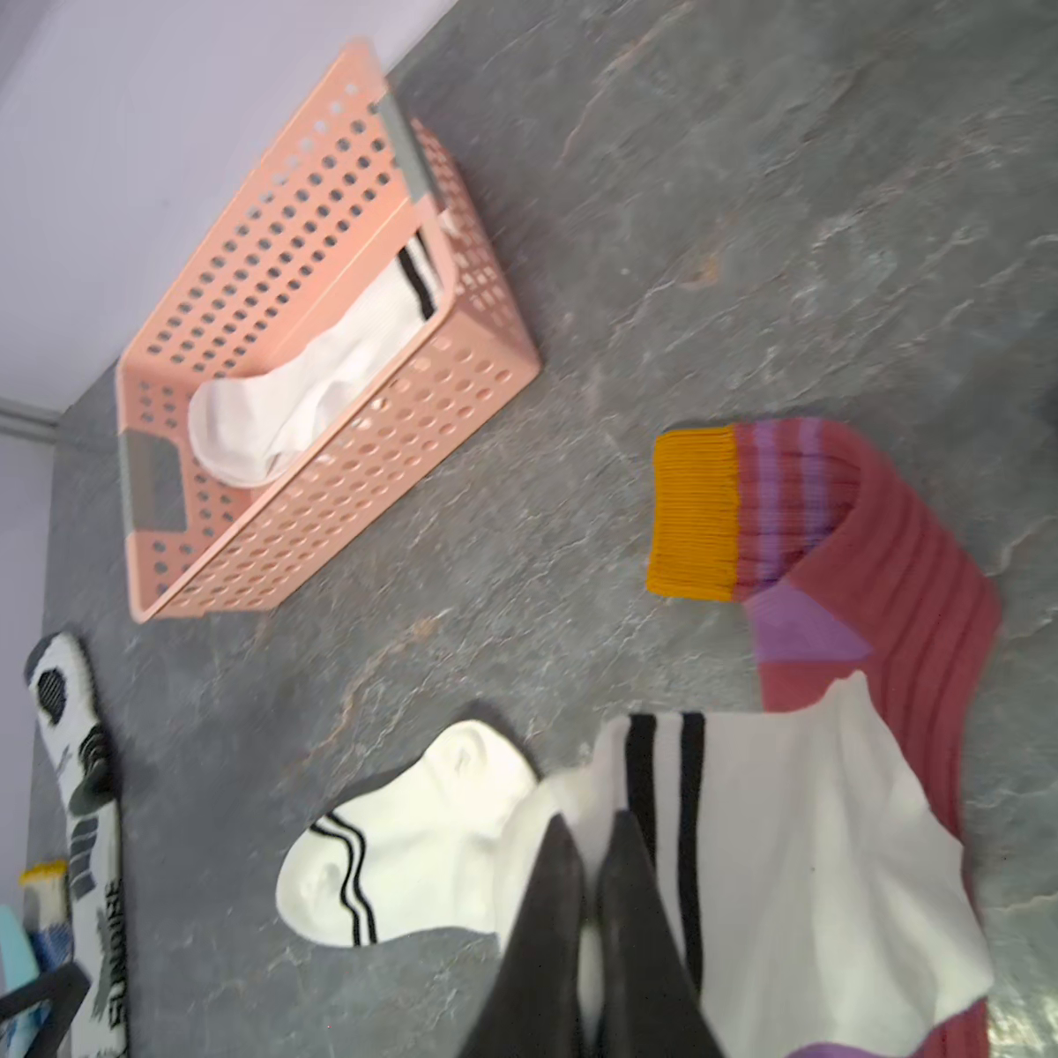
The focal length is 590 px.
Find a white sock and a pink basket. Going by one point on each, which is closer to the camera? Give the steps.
White sock: pixel (387, 868), depth ≈ 33.1 cm
Pink basket: pixel (358, 182), depth ≈ 38.3 cm
Comparison: 33.1 < 38.3
Closer to the camera: white sock
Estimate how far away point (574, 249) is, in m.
0.338
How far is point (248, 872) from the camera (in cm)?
39.8
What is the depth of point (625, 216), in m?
0.323
